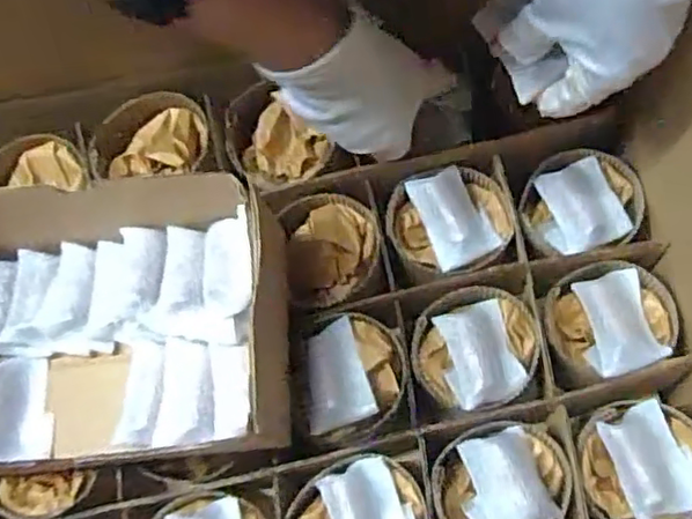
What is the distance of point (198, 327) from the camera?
1.461ft

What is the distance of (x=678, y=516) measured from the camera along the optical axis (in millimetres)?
389

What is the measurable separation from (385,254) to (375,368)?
0.085 metres

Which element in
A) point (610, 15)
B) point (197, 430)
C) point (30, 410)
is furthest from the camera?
point (30, 410)

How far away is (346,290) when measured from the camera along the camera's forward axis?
1.606ft

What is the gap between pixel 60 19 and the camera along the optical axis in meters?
0.555

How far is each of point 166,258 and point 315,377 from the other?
0.392ft

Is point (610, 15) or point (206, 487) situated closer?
point (610, 15)

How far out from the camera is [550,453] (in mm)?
425

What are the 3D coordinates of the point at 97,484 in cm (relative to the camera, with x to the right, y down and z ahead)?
(-15.6, 14.7, 46.7)

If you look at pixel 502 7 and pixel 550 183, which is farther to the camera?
pixel 550 183

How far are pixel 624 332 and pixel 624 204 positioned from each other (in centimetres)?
10.1

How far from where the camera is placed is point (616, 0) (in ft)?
0.992

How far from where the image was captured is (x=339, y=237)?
1.635ft

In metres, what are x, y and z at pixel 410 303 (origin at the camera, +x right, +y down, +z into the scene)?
(0.047, 0.031, 0.465)

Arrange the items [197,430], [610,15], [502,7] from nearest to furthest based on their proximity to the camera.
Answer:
[610,15]
[502,7]
[197,430]

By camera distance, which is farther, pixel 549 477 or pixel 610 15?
pixel 549 477

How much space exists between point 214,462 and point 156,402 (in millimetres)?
59

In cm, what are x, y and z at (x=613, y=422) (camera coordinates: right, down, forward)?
(17.3, 10.5, 41.2)

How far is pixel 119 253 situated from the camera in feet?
1.546

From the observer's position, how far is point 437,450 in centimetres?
42.8

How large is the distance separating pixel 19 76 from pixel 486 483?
45.0cm
